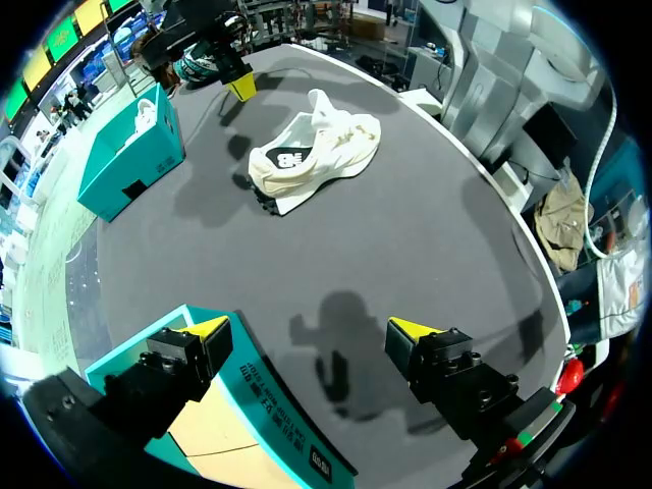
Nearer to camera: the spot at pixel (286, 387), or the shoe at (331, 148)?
the spot at pixel (286, 387)

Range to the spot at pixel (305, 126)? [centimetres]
32.4 cm

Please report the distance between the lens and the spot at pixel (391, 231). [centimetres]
35.6 cm

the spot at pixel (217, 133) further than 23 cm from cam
yes

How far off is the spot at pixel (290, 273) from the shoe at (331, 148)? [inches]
8.2 in

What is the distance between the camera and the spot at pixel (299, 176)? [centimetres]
31.6 cm

